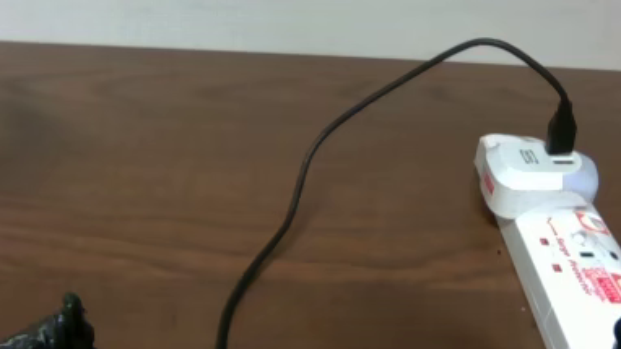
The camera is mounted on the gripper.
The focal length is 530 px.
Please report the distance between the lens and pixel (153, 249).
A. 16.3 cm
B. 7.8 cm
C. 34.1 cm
C. 34.1 cm

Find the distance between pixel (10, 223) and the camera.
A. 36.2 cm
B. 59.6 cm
A. 36.2 cm

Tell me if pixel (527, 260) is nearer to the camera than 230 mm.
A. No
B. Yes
A. No

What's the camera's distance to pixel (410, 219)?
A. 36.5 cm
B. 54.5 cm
A. 36.5 cm

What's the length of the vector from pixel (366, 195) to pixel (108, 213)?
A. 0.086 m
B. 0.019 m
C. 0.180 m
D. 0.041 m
C. 0.180 m

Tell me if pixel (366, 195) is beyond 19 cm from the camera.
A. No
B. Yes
B. Yes

